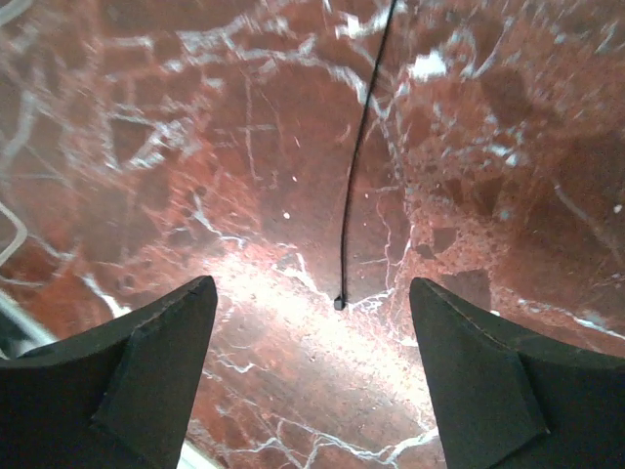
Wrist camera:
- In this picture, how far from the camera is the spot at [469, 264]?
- 22.2 centimetres.
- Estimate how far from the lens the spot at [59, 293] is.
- 33.3 centimetres.
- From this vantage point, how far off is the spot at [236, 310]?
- Its depth is about 27.6 centimetres.
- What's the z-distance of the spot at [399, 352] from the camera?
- The depth is 24.1 centimetres.
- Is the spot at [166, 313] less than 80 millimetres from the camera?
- No.
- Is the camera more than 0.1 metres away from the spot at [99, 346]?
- No.
